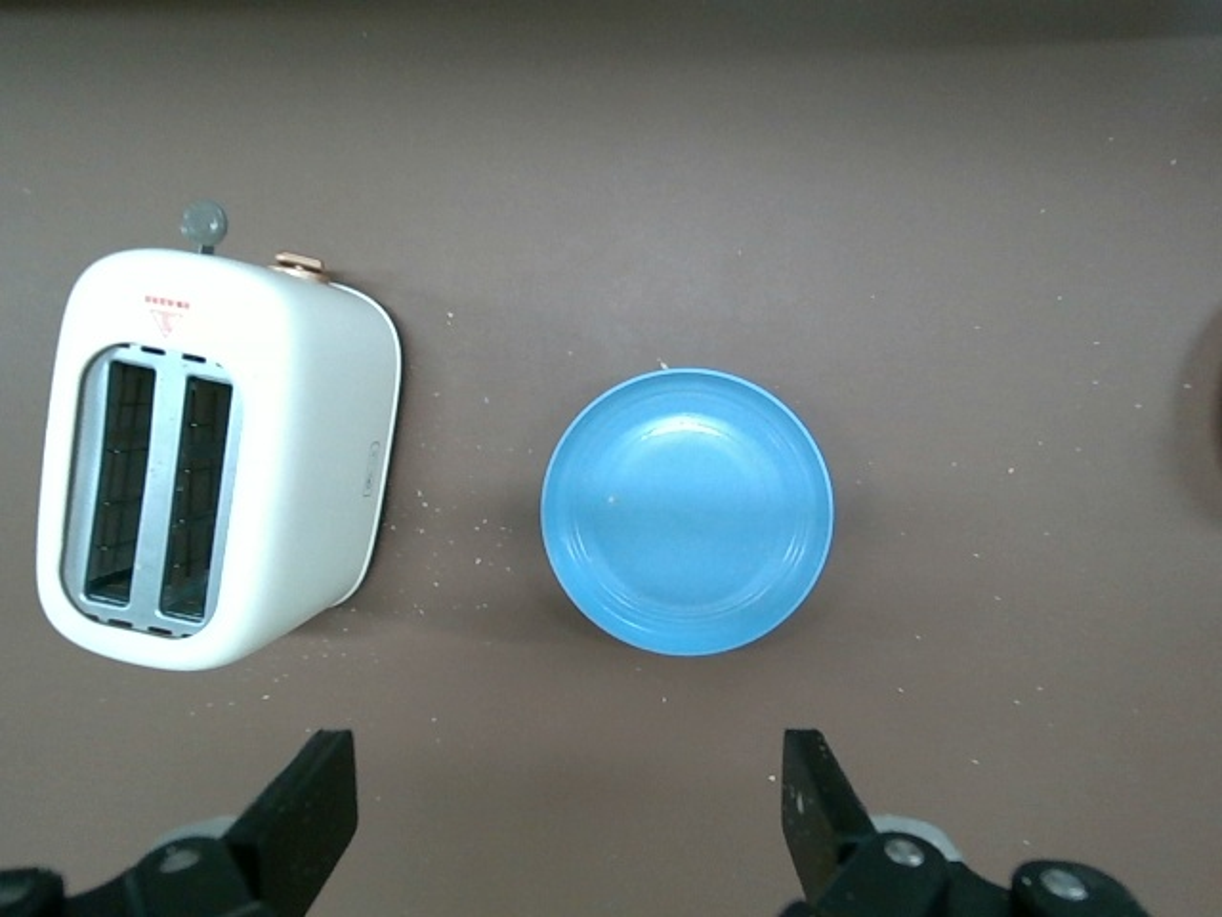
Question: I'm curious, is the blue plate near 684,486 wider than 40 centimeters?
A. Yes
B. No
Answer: B. No

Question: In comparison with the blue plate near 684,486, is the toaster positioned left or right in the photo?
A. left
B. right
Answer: A. left

